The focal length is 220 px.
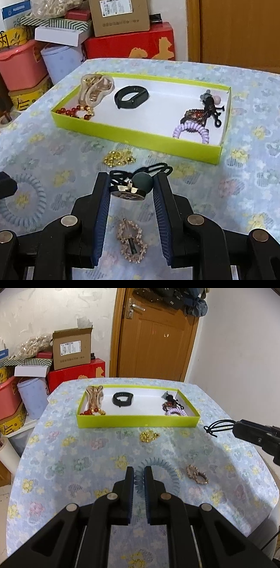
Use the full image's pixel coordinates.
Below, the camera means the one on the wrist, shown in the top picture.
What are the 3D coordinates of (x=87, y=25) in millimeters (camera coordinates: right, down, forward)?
(-211, -466, 772)

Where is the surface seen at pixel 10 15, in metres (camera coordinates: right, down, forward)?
(-0.583, -0.556, 0.724)

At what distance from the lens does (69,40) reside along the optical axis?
0.771 m

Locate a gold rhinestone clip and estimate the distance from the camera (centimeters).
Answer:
(132, 240), 20.5 centimeters

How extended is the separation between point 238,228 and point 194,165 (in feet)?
0.334

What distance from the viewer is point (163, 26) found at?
889 millimetres

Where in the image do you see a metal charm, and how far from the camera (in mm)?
(133, 190), 118 mm

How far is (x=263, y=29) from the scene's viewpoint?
0.883m

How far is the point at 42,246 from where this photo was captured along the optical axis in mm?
63

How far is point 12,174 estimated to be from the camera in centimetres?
28.7

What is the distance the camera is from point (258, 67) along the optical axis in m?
1.037

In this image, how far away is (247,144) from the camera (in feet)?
0.934

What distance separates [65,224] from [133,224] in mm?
157

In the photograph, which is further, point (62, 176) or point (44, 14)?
point (44, 14)

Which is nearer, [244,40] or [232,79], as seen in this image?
[232,79]

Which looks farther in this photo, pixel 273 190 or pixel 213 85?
pixel 213 85

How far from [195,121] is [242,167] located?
3.95 inches

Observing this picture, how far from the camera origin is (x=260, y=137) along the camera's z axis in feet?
0.953

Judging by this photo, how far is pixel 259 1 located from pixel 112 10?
2.394ft

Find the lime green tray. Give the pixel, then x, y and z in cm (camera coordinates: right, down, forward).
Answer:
[142, 137], at (0.3, -0.3, 28.8)
